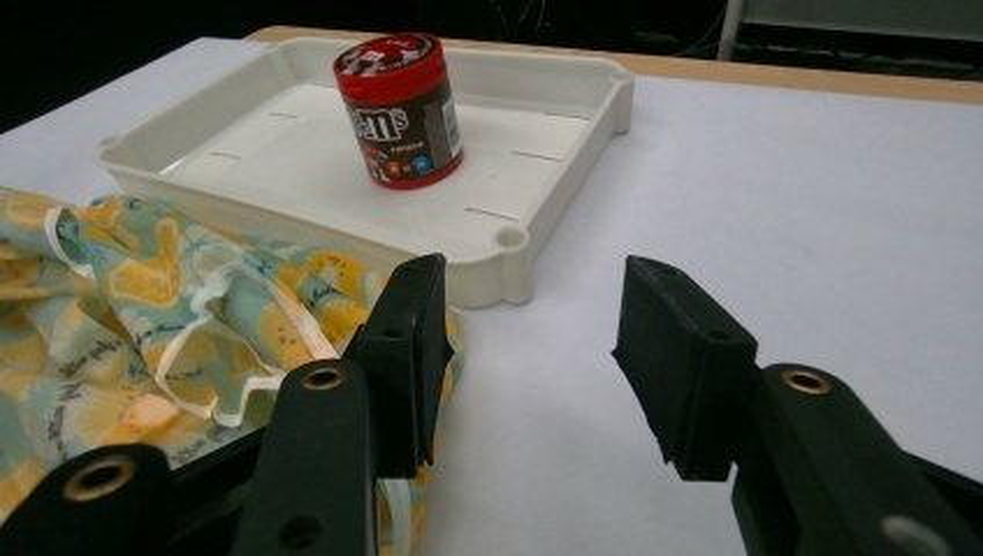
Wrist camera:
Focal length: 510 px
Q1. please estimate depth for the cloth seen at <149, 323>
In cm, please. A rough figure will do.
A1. 19 cm

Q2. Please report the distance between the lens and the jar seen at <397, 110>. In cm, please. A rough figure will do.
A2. 28 cm

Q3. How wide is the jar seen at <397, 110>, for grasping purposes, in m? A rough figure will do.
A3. 0.06 m

